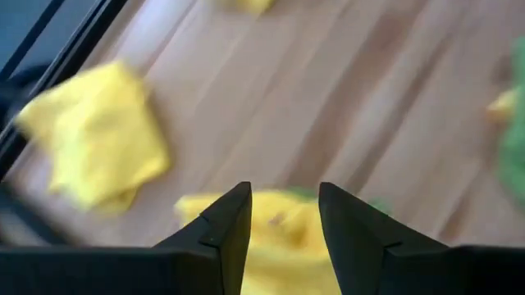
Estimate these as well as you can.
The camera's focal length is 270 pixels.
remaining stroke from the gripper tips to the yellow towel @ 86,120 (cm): 20.3
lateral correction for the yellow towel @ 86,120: left
